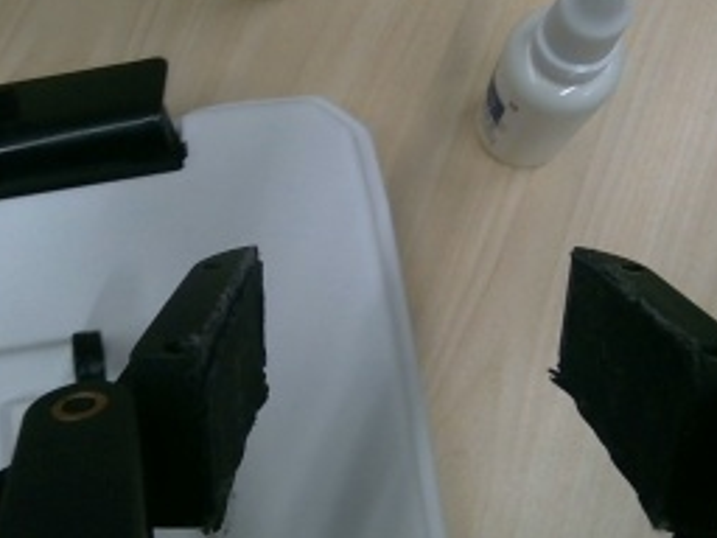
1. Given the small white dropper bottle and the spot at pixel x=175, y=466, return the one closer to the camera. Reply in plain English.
When the small white dropper bottle and the spot at pixel x=175, y=466 are compared by distance to the camera, the closer is the spot at pixel x=175, y=466.
